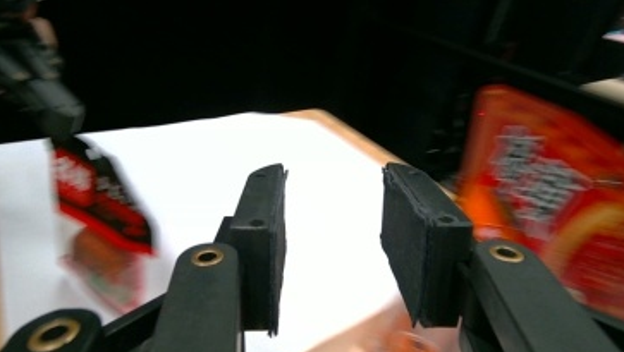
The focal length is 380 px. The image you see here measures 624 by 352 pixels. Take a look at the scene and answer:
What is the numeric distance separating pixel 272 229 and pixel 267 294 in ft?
0.044

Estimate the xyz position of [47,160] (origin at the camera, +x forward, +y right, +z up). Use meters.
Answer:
(0.468, -0.339, 0.020)

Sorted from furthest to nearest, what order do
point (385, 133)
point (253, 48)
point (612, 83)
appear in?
1. point (385, 133)
2. point (253, 48)
3. point (612, 83)

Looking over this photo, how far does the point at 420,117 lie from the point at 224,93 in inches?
34.65

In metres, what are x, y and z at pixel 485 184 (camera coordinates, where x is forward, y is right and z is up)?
(0.235, 0.108, -0.005)

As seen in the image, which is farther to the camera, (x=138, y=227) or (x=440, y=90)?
(x=440, y=90)

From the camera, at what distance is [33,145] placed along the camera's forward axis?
0.488 meters

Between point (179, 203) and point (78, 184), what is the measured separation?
17.2 centimetres

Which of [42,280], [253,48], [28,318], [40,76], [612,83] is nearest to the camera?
[40,76]

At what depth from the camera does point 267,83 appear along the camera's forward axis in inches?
62.85

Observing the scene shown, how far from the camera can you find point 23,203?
0.399 metres

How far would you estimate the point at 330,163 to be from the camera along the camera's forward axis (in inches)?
23.53

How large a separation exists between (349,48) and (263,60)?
0.362m

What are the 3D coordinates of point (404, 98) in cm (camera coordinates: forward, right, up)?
(168.8, 41.8, 35.0)

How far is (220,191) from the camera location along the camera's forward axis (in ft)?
1.588

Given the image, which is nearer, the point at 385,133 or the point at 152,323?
the point at 152,323

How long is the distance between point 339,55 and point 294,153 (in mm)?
1095

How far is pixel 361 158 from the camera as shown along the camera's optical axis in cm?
63.3

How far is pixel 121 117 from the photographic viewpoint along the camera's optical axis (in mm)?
1301

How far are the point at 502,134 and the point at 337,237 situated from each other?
0.261 metres

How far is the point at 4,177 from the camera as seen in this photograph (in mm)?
427

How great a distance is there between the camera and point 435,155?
6.210 feet

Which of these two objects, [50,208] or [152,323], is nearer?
[152,323]
